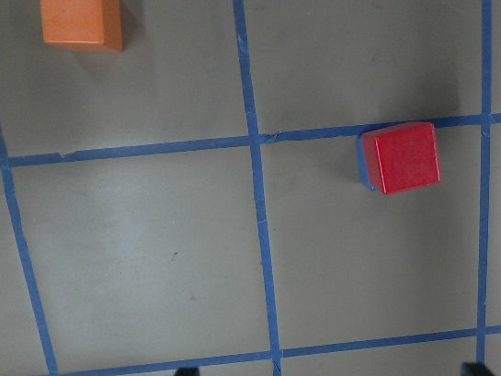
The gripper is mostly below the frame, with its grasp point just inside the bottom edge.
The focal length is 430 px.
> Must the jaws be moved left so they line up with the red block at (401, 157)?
no
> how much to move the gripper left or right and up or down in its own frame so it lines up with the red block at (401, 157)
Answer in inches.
2.8in to the right, then 3.4in up
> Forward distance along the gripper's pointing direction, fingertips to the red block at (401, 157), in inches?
~7.7in
